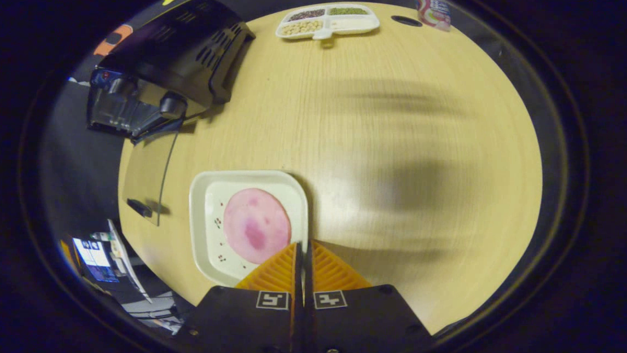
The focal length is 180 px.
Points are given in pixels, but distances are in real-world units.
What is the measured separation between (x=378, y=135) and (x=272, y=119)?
0.11 m

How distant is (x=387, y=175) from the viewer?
0.442 feet

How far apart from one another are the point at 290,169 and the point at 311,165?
0.02 meters

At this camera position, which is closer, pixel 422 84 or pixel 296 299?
pixel 296 299

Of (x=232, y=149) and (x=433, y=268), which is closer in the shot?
(x=433, y=268)

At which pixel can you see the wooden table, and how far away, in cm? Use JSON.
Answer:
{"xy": [387, 140], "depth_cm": 13.8}

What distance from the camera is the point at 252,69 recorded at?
199 mm

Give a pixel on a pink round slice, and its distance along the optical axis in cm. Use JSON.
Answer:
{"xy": [256, 225], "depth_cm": 15.7}

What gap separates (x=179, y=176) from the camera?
0.22 meters

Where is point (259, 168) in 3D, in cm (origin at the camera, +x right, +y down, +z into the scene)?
(-5.4, -0.9, 17.1)

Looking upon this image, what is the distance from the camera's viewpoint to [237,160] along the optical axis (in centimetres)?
18.2

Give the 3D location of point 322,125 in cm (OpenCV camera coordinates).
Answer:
(0.9, -5.3, 15.7)

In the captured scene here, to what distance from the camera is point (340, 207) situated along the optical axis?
14.3 centimetres

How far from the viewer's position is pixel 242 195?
6.48 inches

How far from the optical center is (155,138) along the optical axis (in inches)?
10.61

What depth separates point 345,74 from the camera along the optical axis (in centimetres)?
15.6

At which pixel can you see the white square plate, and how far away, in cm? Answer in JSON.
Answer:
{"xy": [207, 222], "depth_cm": 18.5}

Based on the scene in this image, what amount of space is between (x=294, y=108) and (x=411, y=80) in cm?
13.0

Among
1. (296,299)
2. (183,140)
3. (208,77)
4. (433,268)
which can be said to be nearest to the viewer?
(296,299)

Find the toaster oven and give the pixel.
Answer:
(168, 69)

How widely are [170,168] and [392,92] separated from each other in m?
0.34
